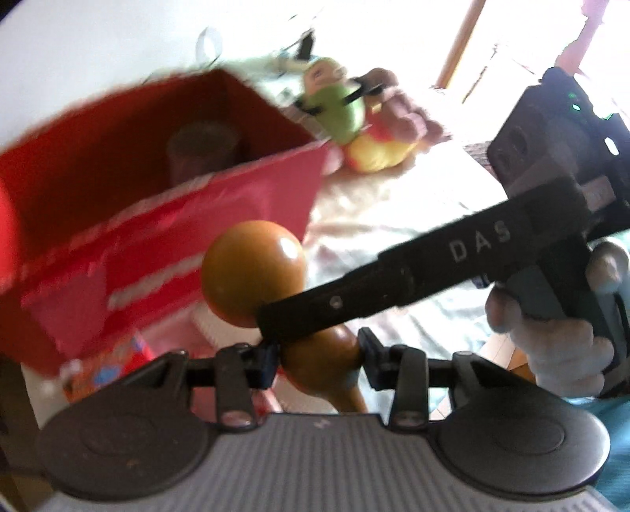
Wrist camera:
The actual distance between pixel <425, 61> and pixel <152, 169> is close to 52.0 inches.
In the comparison between pixel <463, 123> and pixel <234, 165>, the closer to the camera is pixel <234, 165>.
The z-distance from the camera to pixel <425, 61> is 42.2 inches.
The actual distance between pixel <234, 165> and pixel <233, 305> is close to 8.8 inches.
